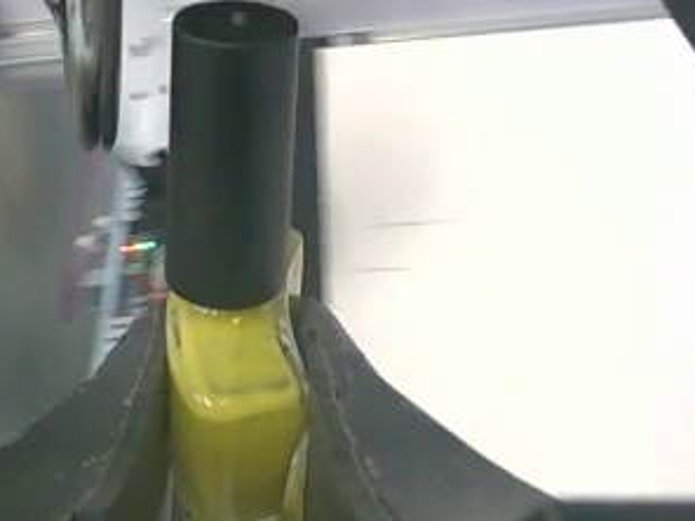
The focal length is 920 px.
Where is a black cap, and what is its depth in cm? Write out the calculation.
Pixel: (233, 88)
Edges: (224, 308), (237, 4)
Apparent span = sqrt((237 - 224)**2 + (308 - 4)**2) = 304 px
Physical span ~ 3.6 cm
Depth = focal length * physical span / apparent span = 920 * 3.6 / 304 = 10.9 cm
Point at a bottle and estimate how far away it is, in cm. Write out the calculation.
Pixel: (238, 418)
Edges: (166, 277), (295, 273)
Apparent span = sqrt((295 - 166)**2 + (277 - 273)**2) = 129 px
Physical span ~ 1.6 cm
Depth = focal length * physical span / apparent span = 920 * 1.6 / 129 = 11.4 cm
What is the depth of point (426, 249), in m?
0.677
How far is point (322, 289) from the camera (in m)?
0.668
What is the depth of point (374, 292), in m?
0.660
